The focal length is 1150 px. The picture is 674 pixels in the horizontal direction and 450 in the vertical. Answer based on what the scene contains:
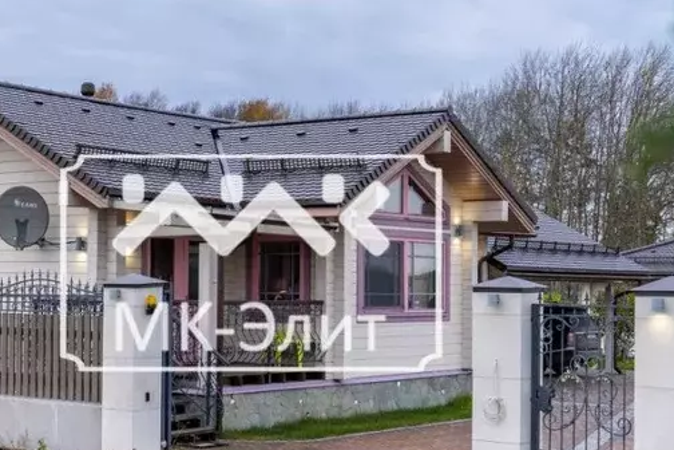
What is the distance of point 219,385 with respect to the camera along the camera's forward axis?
14.8 m

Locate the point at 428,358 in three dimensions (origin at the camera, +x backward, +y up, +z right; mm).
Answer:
(-20959, -2409, 1645)

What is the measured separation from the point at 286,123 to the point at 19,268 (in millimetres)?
6306

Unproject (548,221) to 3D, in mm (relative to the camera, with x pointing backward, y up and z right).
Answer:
(-28608, 70, 5141)

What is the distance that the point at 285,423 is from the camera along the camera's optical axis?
16.6 meters

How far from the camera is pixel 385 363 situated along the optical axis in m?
19.6

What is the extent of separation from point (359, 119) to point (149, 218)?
530 centimetres

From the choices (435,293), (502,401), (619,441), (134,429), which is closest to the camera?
(502,401)

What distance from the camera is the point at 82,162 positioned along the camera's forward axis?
1693 cm

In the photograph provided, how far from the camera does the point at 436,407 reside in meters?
20.5

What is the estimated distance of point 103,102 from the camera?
2106cm

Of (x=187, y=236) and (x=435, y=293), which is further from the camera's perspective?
(x=435, y=293)

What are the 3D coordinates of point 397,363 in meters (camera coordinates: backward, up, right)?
(-19.94, -2.39, 1.04)

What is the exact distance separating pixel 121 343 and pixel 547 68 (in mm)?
32873

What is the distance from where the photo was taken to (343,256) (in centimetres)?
1871

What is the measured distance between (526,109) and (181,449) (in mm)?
31061

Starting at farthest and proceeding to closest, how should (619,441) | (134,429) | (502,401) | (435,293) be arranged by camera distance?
1. (435,293)
2. (619,441)
3. (134,429)
4. (502,401)

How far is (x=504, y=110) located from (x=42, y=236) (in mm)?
28453

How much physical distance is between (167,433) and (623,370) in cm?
1472

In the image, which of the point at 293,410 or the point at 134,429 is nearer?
the point at 134,429

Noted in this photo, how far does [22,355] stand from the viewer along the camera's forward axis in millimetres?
13372

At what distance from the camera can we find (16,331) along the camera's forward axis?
44.0 feet
